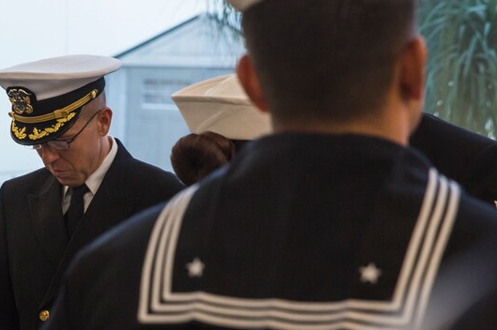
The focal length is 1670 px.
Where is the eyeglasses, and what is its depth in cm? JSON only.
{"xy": [63, 141], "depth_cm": 342.1}
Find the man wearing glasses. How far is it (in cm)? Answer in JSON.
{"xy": [54, 202], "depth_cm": 348.0}
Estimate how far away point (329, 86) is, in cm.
194.4
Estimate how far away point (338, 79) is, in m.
1.94
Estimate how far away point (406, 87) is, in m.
1.96
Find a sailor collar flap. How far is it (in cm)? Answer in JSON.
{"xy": [303, 243], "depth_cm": 192.1}
